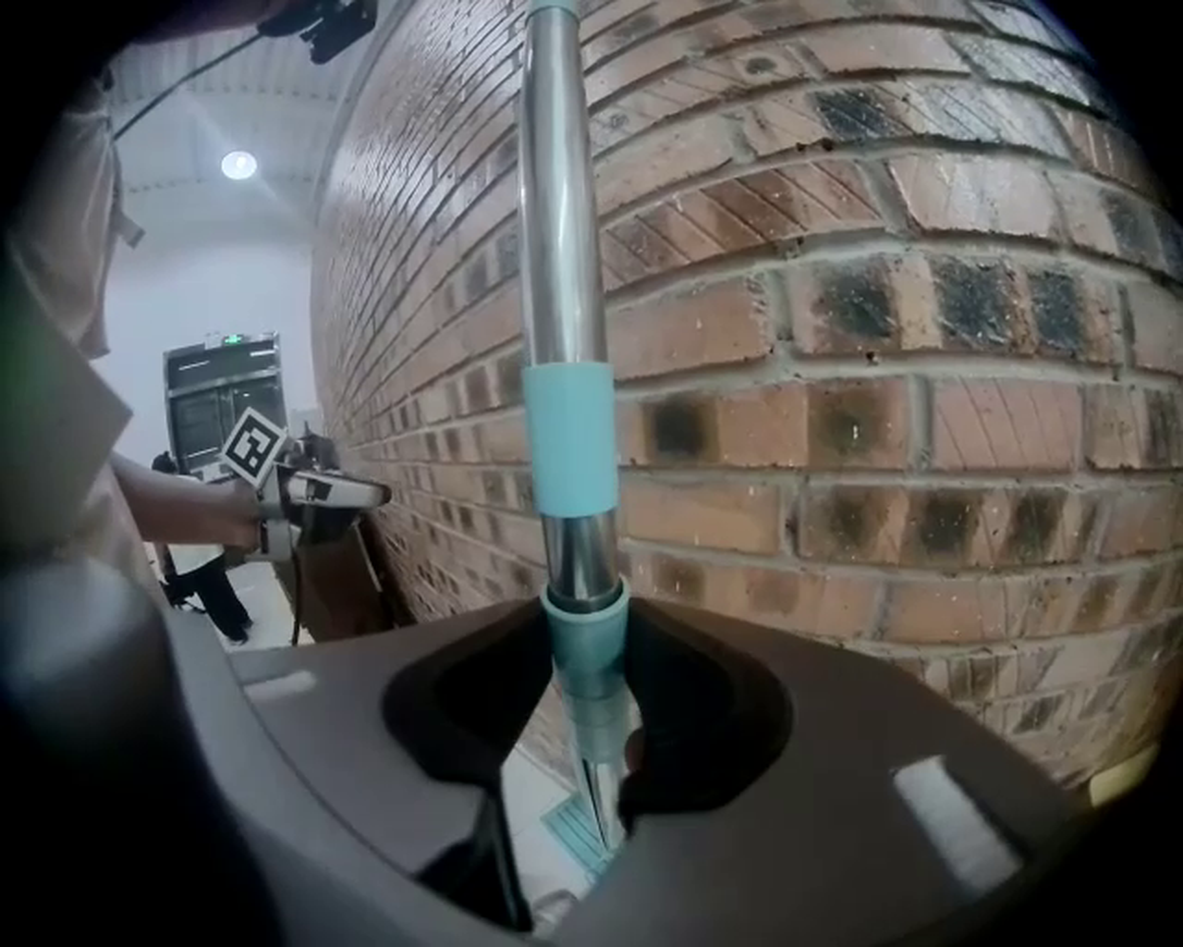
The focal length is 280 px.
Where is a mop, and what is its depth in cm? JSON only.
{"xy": [564, 370], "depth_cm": 6.9}
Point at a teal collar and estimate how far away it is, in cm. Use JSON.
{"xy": [586, 618], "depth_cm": 8.4}
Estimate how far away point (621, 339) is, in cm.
18.4
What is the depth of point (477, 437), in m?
0.33
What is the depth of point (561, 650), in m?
0.09
